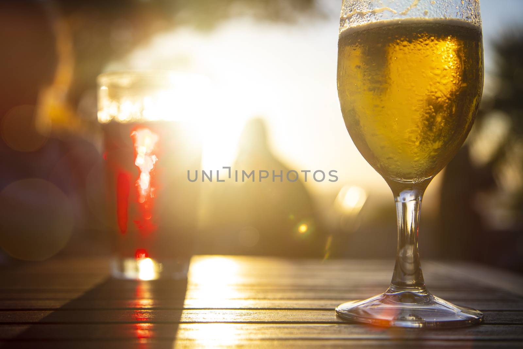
1. how long is the thing, the glass base at pixel (409, 311)
A rough figure will do.
approx. 0.07 m
2. Looking at this picture, how long is the glass stem at pixel (408, 243)? A rough figure will do.
approx. 0.05 m
